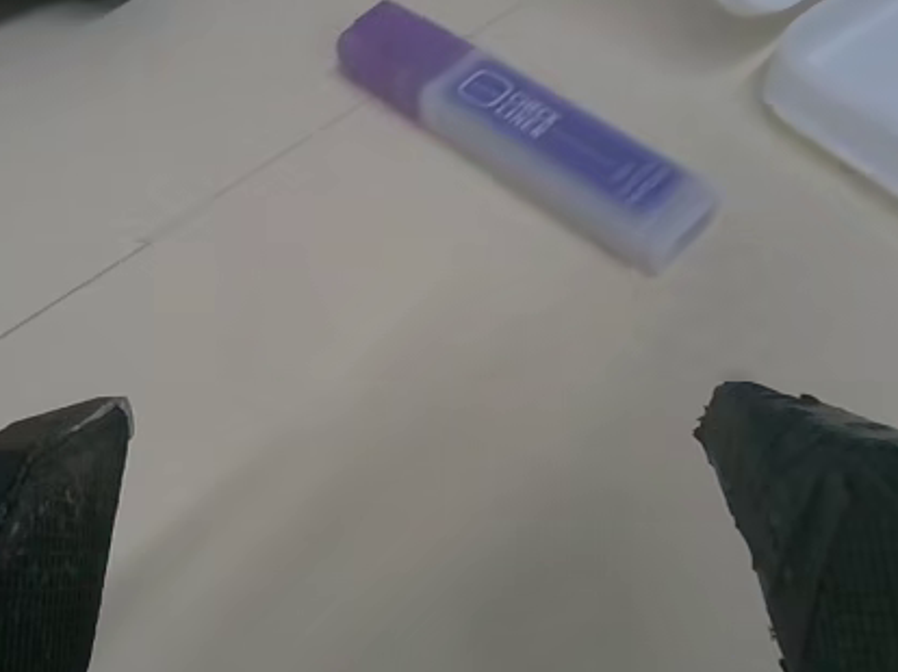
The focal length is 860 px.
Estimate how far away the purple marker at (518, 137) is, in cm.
22.4
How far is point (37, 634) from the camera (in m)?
0.072
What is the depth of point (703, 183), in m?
0.208
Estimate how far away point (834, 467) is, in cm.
7.7
